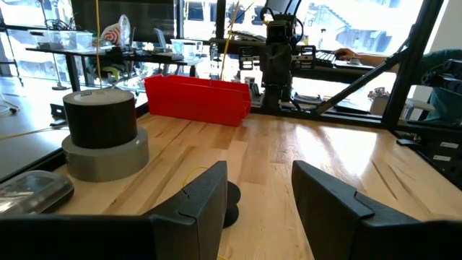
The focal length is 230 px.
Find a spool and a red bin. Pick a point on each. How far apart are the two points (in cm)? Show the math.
Spool: pixel (99, 108), depth ~ 35.7 cm
Red bin: pixel (193, 98), depth ~ 64.0 cm
Gap in the image plane ~ 11.0 cm
Depth gap = 64.0 - 35.7 = 28.3 cm
Straight-line distance = sqrt(gap in the image plane**2 + depth gap**2) = sqrt(11.0**2 + 28.3**2) = 30.4 cm
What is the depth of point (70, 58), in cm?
262.8
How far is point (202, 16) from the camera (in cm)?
328.3
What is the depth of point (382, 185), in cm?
43.5
